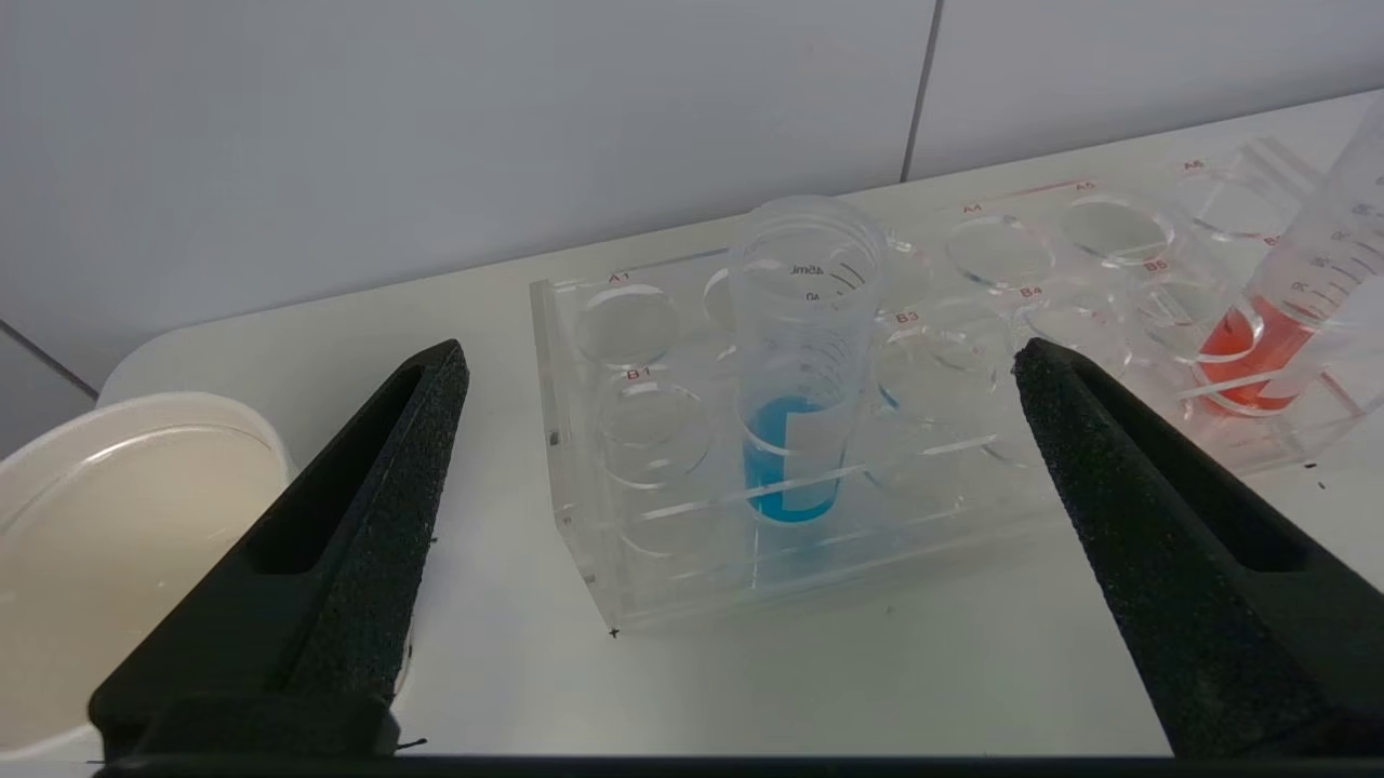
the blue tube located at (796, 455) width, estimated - 30 millimetres.
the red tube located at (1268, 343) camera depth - 192 millimetres.
